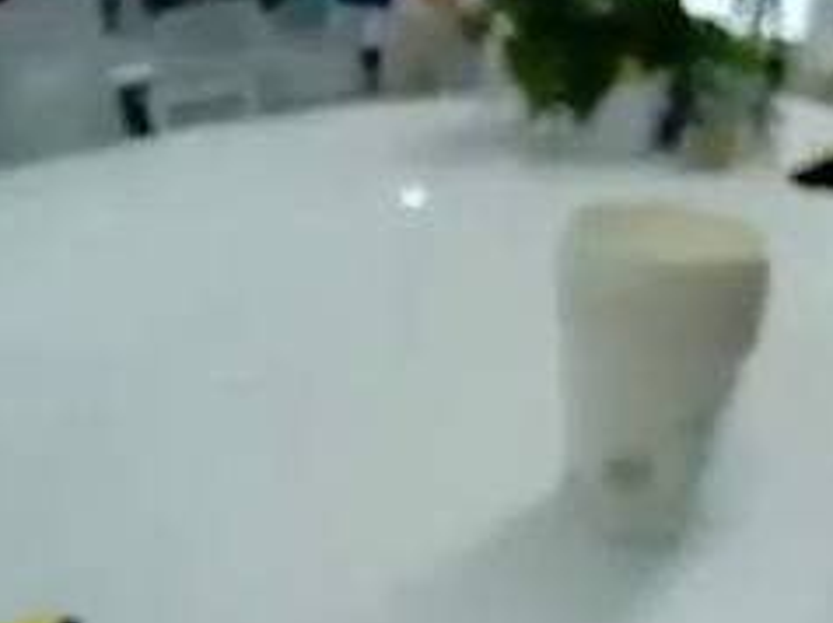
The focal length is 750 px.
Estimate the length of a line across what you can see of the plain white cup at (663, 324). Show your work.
True size ≈ 11.9 cm
Endpoints: (663, 204), (663, 537)
Size in the image = 537 - 204 = 333 px
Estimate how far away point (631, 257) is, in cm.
22.1
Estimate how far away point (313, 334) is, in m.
0.426
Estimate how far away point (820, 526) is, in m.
0.267
